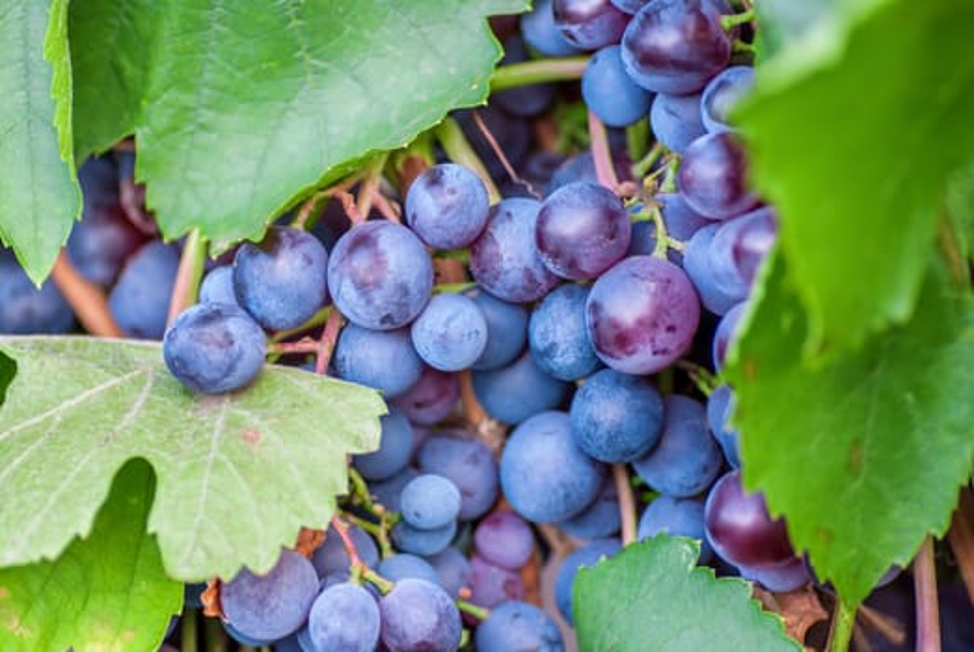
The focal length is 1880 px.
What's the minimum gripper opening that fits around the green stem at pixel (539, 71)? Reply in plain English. The estimated width of the green stem at pixel (539, 71) is 4 millimeters.
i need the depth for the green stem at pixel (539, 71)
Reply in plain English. The image puts the green stem at pixel (539, 71) at a depth of 299 millimeters.
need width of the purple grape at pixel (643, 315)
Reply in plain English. Measured across, the purple grape at pixel (643, 315) comes to 16 millimeters.
